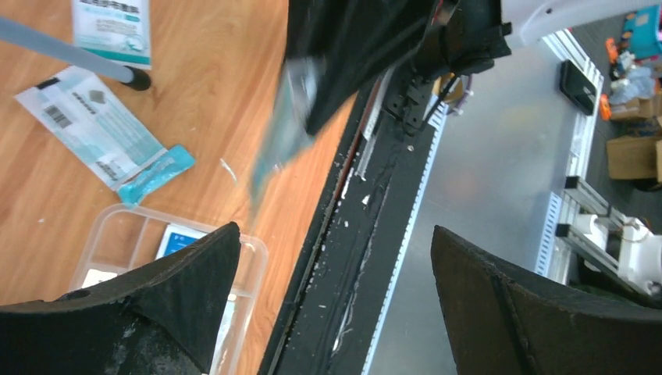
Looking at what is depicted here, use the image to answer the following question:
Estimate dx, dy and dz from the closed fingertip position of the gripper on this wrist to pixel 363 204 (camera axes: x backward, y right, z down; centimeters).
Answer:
(-29.9, 3.6, 0.1)

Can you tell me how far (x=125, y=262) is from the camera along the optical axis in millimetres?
307

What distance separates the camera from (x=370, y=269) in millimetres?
449

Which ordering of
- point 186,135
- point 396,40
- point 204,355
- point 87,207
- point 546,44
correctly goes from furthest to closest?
1. point 546,44
2. point 186,135
3. point 87,207
4. point 396,40
5. point 204,355

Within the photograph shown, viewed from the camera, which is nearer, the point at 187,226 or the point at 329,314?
the point at 187,226

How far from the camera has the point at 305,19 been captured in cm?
14.0

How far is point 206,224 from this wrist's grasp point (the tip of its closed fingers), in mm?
235

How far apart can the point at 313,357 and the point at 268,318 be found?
79mm

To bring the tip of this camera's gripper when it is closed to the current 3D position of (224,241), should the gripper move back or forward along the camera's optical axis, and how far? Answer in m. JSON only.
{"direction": "back", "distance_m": 0.023}

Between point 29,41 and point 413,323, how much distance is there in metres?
0.498

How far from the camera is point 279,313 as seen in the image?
38.8cm

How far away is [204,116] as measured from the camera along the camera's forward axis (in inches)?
13.65

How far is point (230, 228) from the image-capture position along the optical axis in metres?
0.135

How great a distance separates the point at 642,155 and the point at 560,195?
2697mm

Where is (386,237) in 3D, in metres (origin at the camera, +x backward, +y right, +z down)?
(-0.464, 0.068, 0.065)

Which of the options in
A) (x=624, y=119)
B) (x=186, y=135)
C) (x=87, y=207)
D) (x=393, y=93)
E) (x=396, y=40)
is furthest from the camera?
(x=624, y=119)

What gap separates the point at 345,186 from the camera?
43.5cm

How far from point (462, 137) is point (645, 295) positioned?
2.115 ft

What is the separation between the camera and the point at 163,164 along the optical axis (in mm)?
323

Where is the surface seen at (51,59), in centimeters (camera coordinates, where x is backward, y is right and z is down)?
(-28.4, -24.3, -11.1)

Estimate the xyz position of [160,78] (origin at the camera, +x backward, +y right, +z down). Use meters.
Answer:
(-0.326, -0.172, -0.109)

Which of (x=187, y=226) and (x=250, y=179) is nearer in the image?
(x=187, y=226)

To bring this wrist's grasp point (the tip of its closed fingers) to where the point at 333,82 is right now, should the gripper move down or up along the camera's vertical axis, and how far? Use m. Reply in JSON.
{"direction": "up", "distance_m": 0.066}

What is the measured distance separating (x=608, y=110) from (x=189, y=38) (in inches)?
140.51

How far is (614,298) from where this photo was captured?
838mm

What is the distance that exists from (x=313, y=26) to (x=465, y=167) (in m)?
0.470
